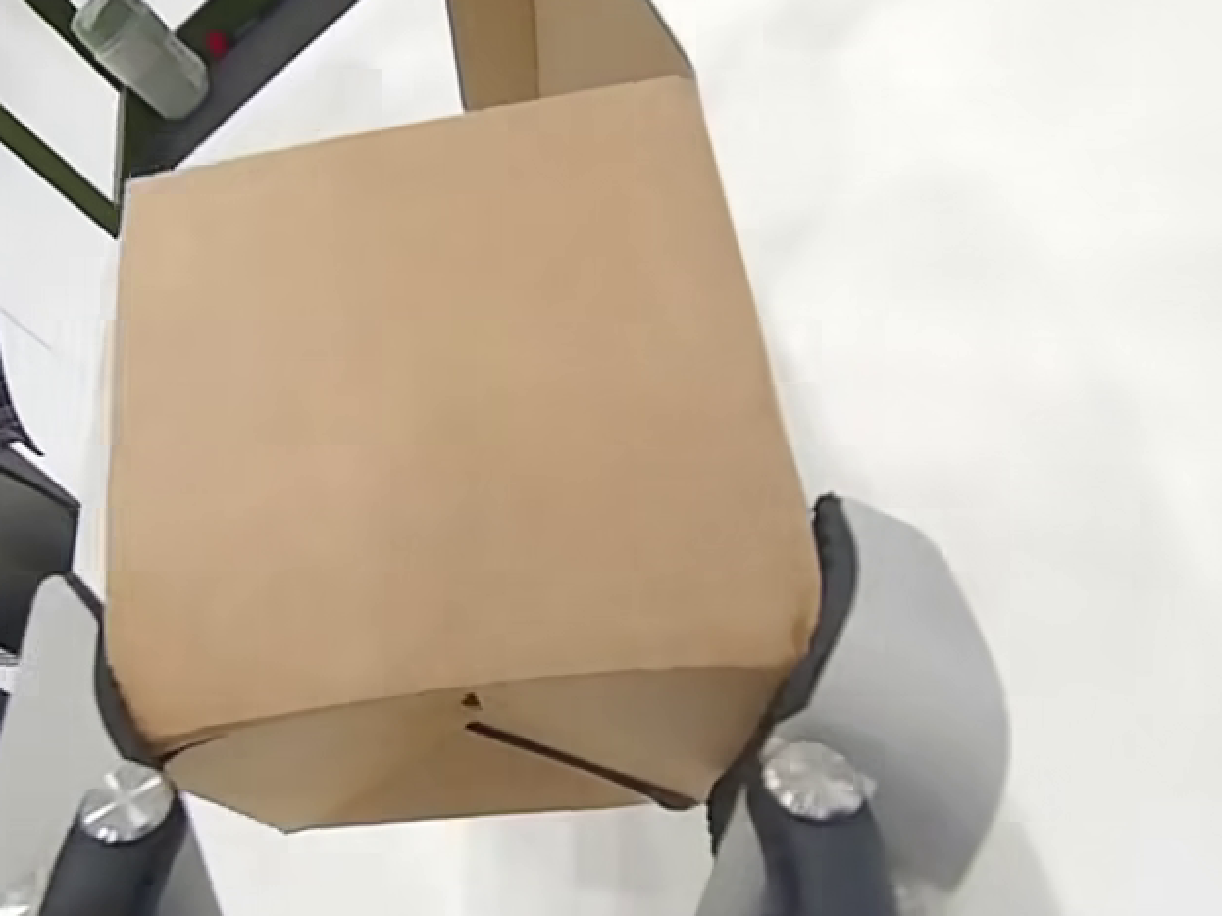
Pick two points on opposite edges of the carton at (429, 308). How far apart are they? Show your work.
Physical span ≈ 7.1 cm
Opposite edges: (115, 328), (748, 288)
Apparent span = √((748 − 115)² + (328 − 288)²) = 634 px
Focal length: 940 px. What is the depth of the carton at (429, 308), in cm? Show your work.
Depth = focal length × physical span ÷ apparent span = 940 × 7.1 ÷ 634 = 10.5 cm
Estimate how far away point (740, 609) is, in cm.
9.0
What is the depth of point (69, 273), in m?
2.577
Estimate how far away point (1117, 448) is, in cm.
17.3
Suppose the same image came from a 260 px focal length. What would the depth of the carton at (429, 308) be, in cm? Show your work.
Depth = focal length × physical span ÷ apparent span = 260 × 7.1 ÷ 634 = 2.9 cm
